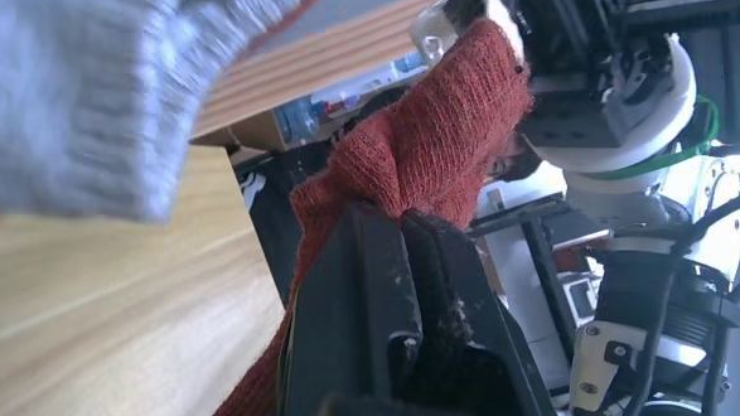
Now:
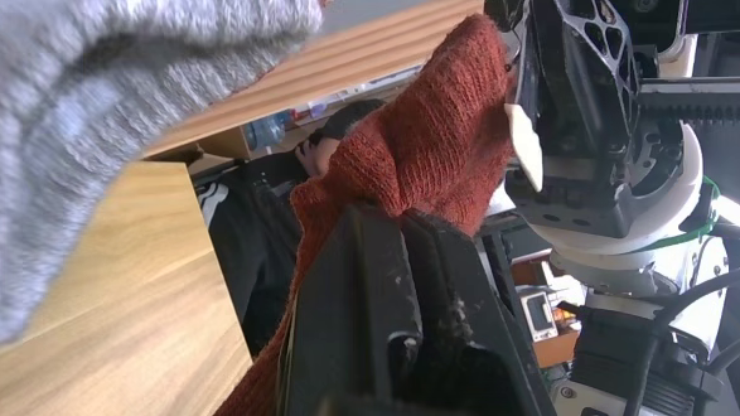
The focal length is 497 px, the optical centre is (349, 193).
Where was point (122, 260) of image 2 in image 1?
[172, 234]
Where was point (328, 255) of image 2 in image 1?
on the gripper
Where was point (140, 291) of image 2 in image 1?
[189, 263]
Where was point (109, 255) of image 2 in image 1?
[160, 228]
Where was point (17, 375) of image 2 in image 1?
[86, 327]
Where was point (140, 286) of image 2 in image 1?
[189, 258]
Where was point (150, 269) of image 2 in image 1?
[197, 243]
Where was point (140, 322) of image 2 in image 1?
[190, 290]
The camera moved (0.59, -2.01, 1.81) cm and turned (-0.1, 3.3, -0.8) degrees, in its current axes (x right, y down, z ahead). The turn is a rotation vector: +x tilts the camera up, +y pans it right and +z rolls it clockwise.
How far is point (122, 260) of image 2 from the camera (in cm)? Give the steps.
Same point in image 1: (172, 234)
Lens distortion: small
Corrected for the turn = (172, 234) rotated by (0.1, -3.3, 0.8) degrees = (138, 231)
Disparity in y = 231 − 260 = -29 px
Pixels from centre = 231 − 193 = 38 px
Depth = (focal length × move down − pixels from centre × move ahead) / disparity = (497 × (-2.01) − 38 × 1.81) / (-29) = (-998.97 − 68.78) / (-29) = -1067.75 / (-29) = 36.8 cm
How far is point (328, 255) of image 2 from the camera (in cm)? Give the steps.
Same point in image 1: it moves with the camera, so can't triangulate
Depth by eye ≈ 7.6 cm
